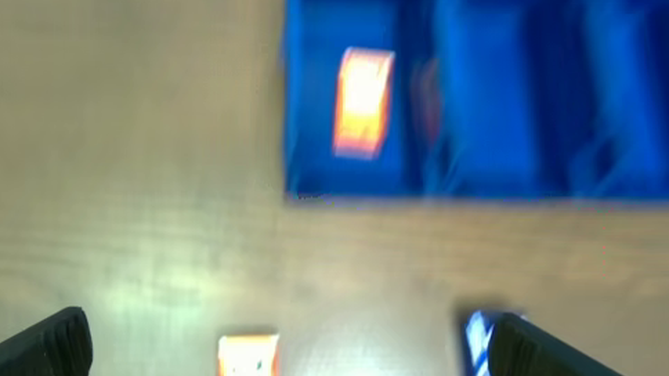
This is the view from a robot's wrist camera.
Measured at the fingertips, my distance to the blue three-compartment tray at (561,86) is 29.8 cm.
